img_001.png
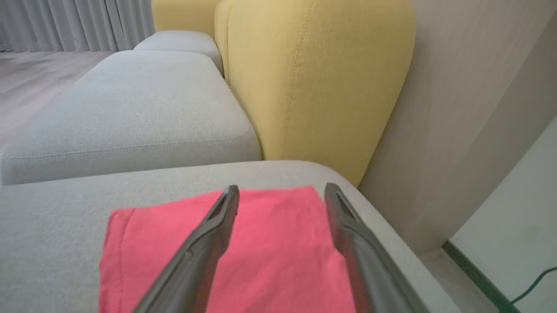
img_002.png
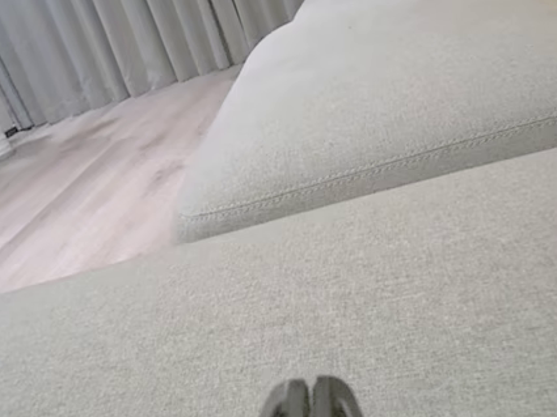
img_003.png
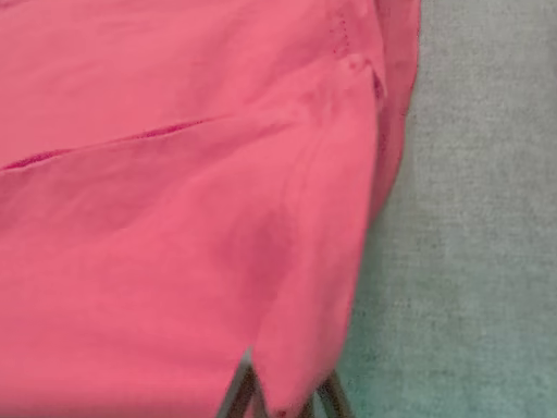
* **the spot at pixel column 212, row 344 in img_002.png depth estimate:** 29.1 cm
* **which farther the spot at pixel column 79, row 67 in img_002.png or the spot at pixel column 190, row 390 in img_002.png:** the spot at pixel column 79, row 67 in img_002.png
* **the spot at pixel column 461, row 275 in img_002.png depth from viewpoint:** 28.3 cm
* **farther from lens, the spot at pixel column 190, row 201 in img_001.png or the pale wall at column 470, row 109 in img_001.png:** the pale wall at column 470, row 109 in img_001.png
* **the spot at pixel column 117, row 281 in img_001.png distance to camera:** 15.8 cm
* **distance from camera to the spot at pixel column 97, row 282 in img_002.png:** 43.7 cm
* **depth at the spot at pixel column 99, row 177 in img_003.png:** 16.1 cm
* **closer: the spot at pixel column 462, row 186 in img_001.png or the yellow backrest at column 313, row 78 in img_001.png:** the yellow backrest at column 313, row 78 in img_001.png
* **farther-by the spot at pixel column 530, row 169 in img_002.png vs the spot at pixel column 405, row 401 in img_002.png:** 17.8 cm
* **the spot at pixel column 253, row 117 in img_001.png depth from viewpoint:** 66.6 cm
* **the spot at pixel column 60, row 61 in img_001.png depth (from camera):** 212.7 cm
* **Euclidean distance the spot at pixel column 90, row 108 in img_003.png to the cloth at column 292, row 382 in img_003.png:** 14.2 cm
